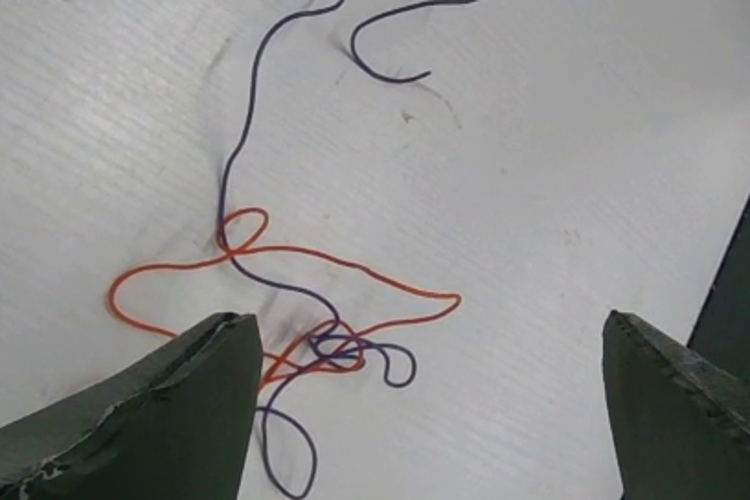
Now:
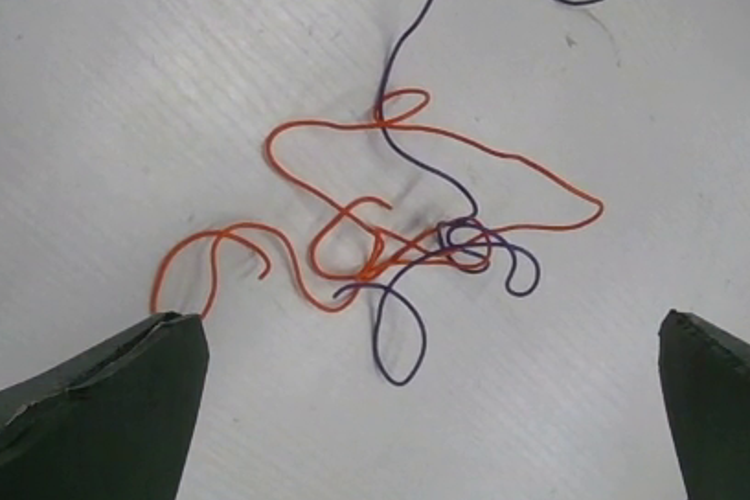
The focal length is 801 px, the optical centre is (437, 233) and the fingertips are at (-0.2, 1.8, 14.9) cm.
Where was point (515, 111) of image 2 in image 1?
[364, 198]
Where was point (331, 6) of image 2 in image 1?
[150, 142]
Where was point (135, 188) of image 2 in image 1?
out of view
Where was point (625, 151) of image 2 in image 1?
[482, 212]
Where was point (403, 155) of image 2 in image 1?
[254, 278]
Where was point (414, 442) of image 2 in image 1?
out of view
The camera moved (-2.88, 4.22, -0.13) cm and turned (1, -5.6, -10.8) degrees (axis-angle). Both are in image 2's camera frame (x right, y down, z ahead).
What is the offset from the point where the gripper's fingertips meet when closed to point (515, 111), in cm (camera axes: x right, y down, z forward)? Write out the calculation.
In image 1: (364, 198)
Lens distortion: small
Corrected for the turn = (364, 198) rotated by (-1, 5.6, 10.8) degrees = (449, 206)
Parallax in y = 206 - 111 = 95 px
Pixels from centre = 206 - 233 = -27 px
Depth = (focal length * move down - pixels from centre * move ahead) / parallax = (801 * 4.22 - (-27) * (-0.13)) / 95 = (3380.22 - 3.51) / 95 = 3376.71 / 95 = 35.5 cm
Right of the camera = (x - centre x) * depth / focal length = (515 - 437) * 35.5 / 801 = 3.5 cm
Down from the camera = (y - centre y) * depth / focal length = (111 - 233) * 35.5 / 801 = -5.4 cm
From the fingertips = (right, down, depth) - fingertips = (3.5, -5.4, 35.5) - (-0.2, 1.8, 14.9) = (3.7, -7.2, 20.6) cm
Between the fingers? no
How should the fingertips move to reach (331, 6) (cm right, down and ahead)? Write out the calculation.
In image 1: (150, 142)
Lens distortion: small
Corrected for the turn = (150, 142) rotated by (-1, 5.6, 10.8) degrees = (256, 115)
Parallax in y = 115 - 6 = 109 px
Pixels from centre = 115 - 233 = -118 px
Depth = (focal length * move down - pixels from centre * move ahead) / parallax = (801 * 4.22 - (-118) * (-0.13)) / 109 = (3380.22 - 15.34) / 109 = 3364.88 / 109 = 30.9 cm
Right of the camera = (x - centre x) * depth / focal length = (331 - 437) * 30.9 / 801 = -4.1 cm
Down from the camera = (y - centre y) * depth / focal length = (6 - 233) * 30.9 / 801 = -8.8 cm
From the fingertips = (right, down, depth) - fingertips = (-4.1, -8.8, 30.9) - (-0.2, 1.8, 14.9) = (-3.9, -10.6, 16.0) cm
Between the fingers? no
